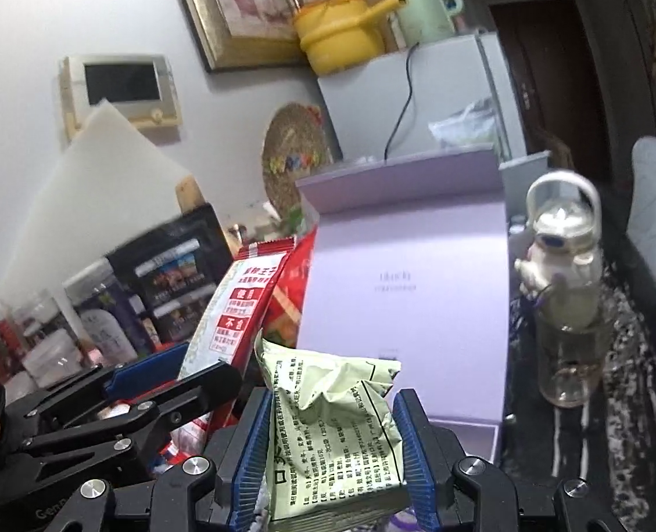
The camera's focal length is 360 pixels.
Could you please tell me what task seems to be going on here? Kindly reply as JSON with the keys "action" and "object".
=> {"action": "gripping or handling", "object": "crumpled pale green packet with printed text"}
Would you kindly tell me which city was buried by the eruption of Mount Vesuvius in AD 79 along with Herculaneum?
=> Pompeii
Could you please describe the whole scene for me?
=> A black gripper with blue pads is in front of a cluttered surface, with a crumpled packet between its jaws. Behind it is an open lilac box, with red and white packaging and various jars to the left and a clear handled jug to the right. In the background there are a white wall with a small screen panel, a framed picture and a white fridge-like appliance.
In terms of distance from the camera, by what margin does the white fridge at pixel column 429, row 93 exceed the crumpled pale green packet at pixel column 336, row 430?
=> around 72.2 centimetres
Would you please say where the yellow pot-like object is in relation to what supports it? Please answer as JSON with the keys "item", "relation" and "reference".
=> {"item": "yellow pot-like object", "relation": "on", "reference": "white fridge-like appliance"}
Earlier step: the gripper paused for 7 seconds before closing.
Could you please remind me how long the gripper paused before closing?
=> 7 seconds
